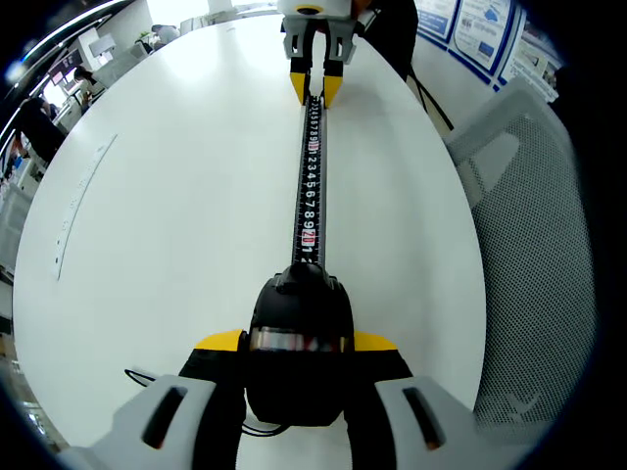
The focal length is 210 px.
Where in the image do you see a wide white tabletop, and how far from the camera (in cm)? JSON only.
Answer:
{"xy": [177, 176], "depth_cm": 19.1}

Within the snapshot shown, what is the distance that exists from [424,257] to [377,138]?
14.8 cm

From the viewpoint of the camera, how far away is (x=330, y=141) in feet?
0.692

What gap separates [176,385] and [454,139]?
36.4cm

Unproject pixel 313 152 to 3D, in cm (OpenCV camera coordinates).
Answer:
(0.9, -8.5, 19.1)

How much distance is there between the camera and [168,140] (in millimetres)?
216

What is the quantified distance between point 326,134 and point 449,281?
19.8 centimetres

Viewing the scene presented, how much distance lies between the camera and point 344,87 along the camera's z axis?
0.868ft

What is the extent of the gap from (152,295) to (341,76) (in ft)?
1.013

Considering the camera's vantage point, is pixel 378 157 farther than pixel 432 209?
Yes

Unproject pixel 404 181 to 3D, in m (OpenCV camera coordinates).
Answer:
(0.105, -0.061, 0.194)

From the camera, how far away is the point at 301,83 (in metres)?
0.206

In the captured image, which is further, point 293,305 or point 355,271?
point 355,271

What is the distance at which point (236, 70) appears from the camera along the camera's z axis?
0.300m

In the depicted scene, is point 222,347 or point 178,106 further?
point 178,106

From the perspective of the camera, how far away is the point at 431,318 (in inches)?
5.71

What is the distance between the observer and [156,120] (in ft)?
0.789

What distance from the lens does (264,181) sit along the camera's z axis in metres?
0.188
